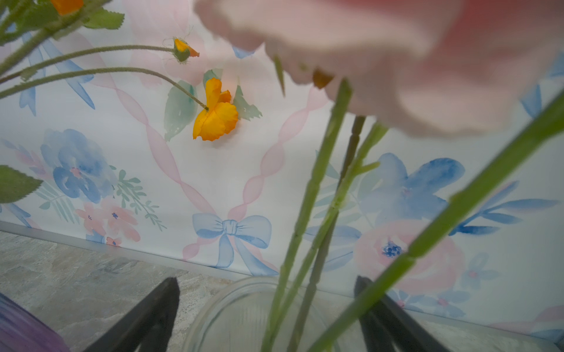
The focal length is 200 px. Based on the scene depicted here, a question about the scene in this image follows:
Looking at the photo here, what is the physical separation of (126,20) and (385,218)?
42.3 cm

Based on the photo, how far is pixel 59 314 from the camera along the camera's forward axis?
0.929 feet

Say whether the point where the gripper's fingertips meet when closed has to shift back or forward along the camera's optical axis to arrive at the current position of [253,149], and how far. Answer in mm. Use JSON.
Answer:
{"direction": "forward", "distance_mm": 188}

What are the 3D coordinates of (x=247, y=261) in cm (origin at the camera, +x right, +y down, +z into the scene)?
(-3.6, 14.7, 36.0)

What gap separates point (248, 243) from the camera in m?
0.345

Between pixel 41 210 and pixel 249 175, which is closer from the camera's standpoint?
pixel 249 175

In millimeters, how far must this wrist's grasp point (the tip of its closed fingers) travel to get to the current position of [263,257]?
268

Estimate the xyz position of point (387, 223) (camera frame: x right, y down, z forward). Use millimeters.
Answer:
(170, 63, 278)

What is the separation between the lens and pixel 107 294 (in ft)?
1.020

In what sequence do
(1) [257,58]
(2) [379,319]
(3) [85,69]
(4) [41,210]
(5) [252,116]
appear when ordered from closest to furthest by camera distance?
(2) [379,319] < (1) [257,58] < (5) [252,116] < (3) [85,69] < (4) [41,210]

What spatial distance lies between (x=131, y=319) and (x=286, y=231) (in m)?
0.266

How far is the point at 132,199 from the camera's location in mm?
364

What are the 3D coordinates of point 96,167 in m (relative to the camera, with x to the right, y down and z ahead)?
(-0.306, -0.015, 0.355)

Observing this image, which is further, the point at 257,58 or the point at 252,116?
the point at 252,116

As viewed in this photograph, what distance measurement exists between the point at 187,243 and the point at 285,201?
209 mm

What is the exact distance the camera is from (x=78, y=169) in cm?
36.6

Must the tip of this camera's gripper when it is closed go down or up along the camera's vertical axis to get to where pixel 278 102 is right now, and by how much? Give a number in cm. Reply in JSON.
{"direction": "up", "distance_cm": 13.8}

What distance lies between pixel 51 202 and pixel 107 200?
153 millimetres

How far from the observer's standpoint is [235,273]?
352mm

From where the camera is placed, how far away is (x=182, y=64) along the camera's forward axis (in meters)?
0.260

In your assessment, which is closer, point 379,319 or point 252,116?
point 379,319

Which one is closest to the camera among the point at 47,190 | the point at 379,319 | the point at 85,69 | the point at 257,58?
the point at 379,319

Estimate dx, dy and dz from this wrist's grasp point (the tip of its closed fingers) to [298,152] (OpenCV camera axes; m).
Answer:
(0.043, -0.080, 0.175)

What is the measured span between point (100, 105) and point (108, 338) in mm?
357

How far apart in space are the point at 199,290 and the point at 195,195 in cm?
14.3

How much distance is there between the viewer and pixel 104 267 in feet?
1.159

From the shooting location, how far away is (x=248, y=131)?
0.274 m
